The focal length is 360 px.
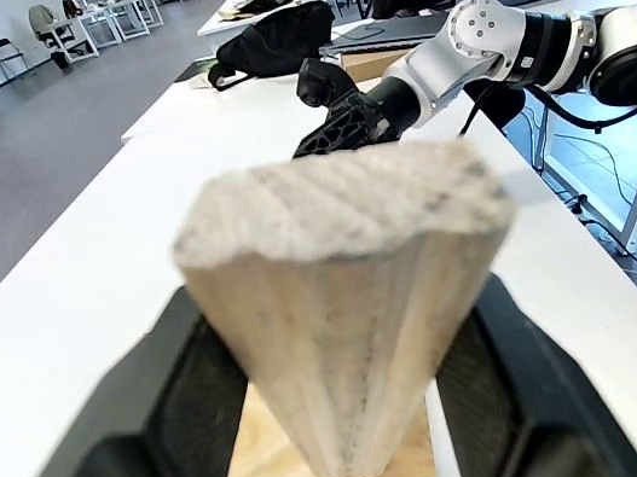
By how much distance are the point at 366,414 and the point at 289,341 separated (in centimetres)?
3.4

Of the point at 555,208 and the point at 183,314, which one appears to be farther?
the point at 555,208

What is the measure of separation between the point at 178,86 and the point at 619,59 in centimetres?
93.0

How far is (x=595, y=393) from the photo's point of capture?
56mm

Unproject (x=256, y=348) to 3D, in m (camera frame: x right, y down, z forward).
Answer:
(-0.011, 0.021, 0.067)

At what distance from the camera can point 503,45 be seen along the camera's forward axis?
0.327 metres

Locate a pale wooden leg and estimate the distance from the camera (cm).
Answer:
(341,294), 5.6 cm

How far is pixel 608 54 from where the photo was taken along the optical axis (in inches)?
12.30

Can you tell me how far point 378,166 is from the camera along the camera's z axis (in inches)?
2.44

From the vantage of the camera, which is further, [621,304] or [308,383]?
[621,304]

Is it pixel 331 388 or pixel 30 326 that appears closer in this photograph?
pixel 331 388

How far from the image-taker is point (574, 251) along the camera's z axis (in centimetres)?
30.9

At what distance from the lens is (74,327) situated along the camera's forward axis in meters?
0.368

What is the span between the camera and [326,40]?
87.7 cm

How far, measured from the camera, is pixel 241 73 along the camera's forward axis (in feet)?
2.981

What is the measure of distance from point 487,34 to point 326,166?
1.123 feet

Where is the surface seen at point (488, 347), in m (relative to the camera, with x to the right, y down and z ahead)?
(0.028, 0.018, 0.059)

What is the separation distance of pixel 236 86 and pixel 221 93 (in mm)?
46
